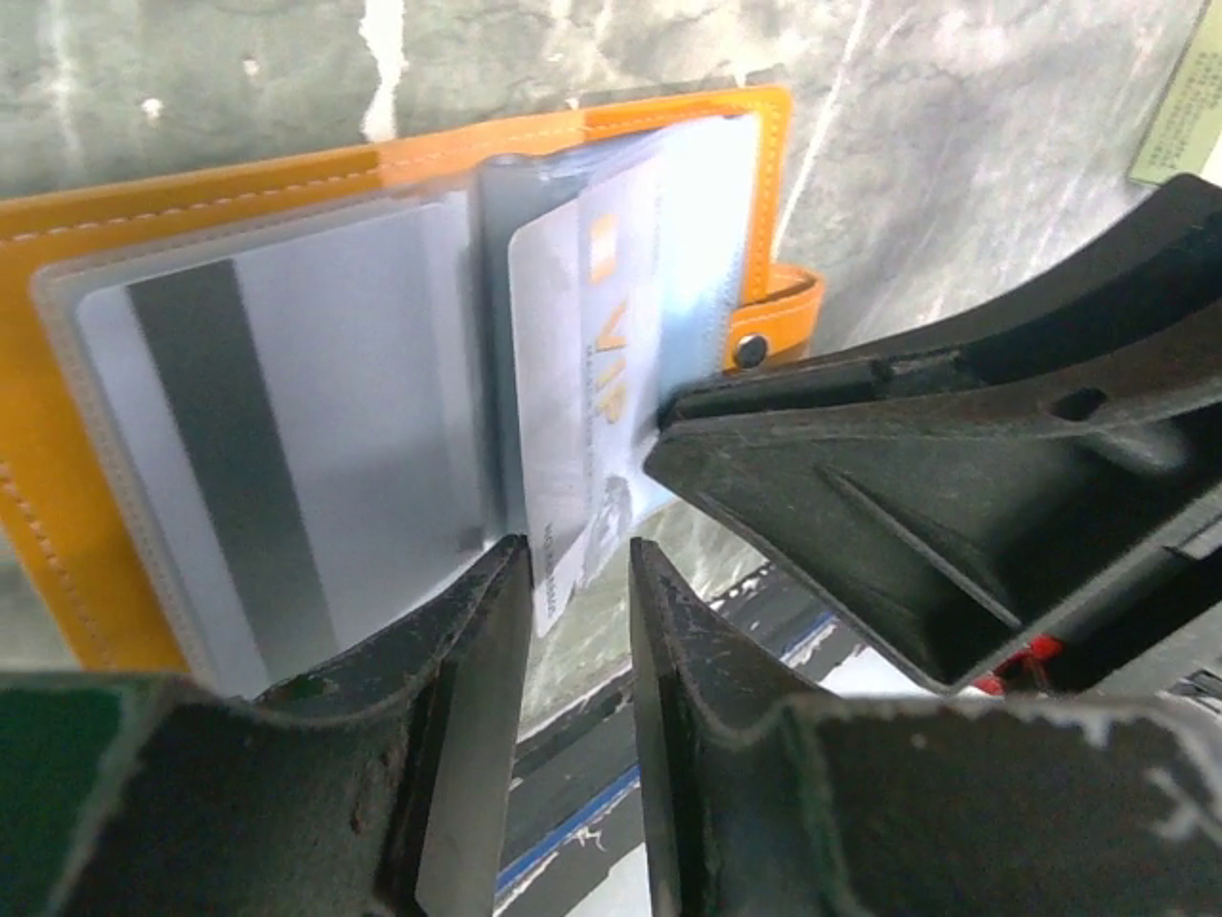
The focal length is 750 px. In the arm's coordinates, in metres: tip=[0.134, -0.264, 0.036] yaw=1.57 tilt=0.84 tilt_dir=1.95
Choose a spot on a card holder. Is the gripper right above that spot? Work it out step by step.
Card holder: at (62, 514)
Where the gripper would land: (563, 523)
Error right in the image ≈ -0.077 m
Error up in the image ≈ 0.041 m
Image right, in the arm's axes = (cos(yaw), sin(yaw)) = (cos(1.57), sin(1.57)) = (0.001, 1.000)
Image up, in the arm's axes = (-sin(yaw), cos(yaw)) = (-1.000, 0.001)
Move = error right × image right + error up × image up = -0.077 × (0.001, 1.000) + 0.041 × (-1.000, 0.001) = (-0.041, -0.077) m
Target = tip + move = (0.134, -0.264) + (-0.041, -0.077) = (0.093, -0.341) m
Length of the move = √((-0.041)² + (-0.077)²) = 0.087 m
Lined up (within 0.02 m)? 0.087 ≥ 0.02, so no
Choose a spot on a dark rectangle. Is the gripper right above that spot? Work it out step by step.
Dark rectangle: at (193, 319)
Where the gripper would land: (563, 523)
Error right in the image ≈ -0.055 m
Error up in the image ≈ 0.062 m
Image right, in the arm's axes = (cos(yaw), sin(yaw)) = (cos(1.57), sin(1.57)) = (0.001, 1.000)
Image up, in the arm's axes = (-sin(yaw), cos(yaw)) = (-1.000, 0.001)
Move = error right × image right + error up × image up = -0.055 × (0.001, 1.000) + 0.062 × (-1.000, 0.001) = (-0.062, -0.055) m
Target = tip + move = (0.134, -0.264) + (-0.062, -0.055) = (0.072, -0.319) m
Length of the move = √((-0.062)² + (-0.055)²) = 0.083 m
Lined up (within 0.02 m)? 0.083 ≥ 0.02, so no
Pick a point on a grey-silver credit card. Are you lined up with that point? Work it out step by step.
Grey-silver credit card: at (281, 392)
Where the gripper would land: (563, 523)
Error right in the image ≈ -0.047 m
Error up in the image ≈ 0.048 m
Image right, in the arm's axes = (cos(yaw), sin(yaw)) = (cos(1.57), sin(1.57)) = (0.001, 1.000)
Image up, in the arm's axes = (-sin(yaw), cos(yaw)) = (-1.000, 0.001)
Move = error right × image right + error up × image up = -0.047 × (0.001, 1.000) + 0.048 × (-1.000, 0.001) = (-0.048, -0.047) m
Target = tip + move = (0.134, -0.264) + (-0.048, -0.047) = (0.086, -0.311) m
Length of the move = √((-0.048)² + (-0.047)²) = 0.067 m
Lined up (within 0.02 m)? 0.067 ≥ 0.02, so no
